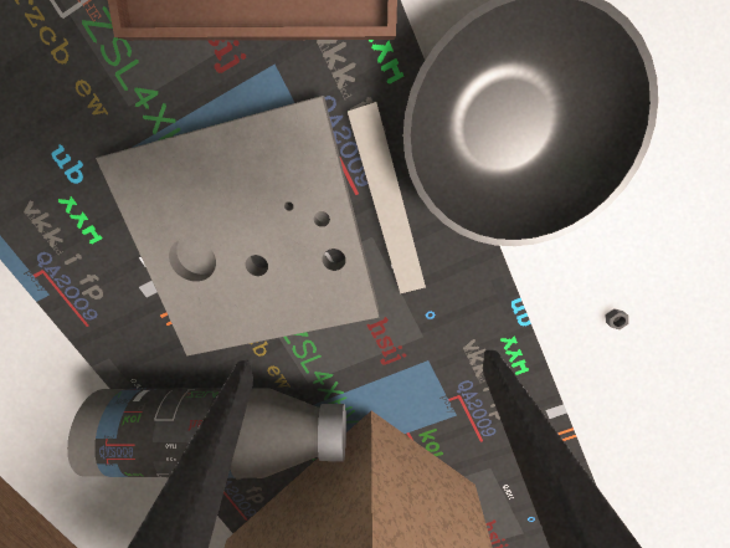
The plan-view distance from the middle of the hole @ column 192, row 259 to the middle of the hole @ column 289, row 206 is 2.3 inches.
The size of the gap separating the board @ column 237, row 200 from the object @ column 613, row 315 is 5.0 inches.
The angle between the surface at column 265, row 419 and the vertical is 28 deg.
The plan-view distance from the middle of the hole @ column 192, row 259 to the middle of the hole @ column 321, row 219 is 2.8 inches.
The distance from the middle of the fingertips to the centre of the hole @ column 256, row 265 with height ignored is 2.4 inches.
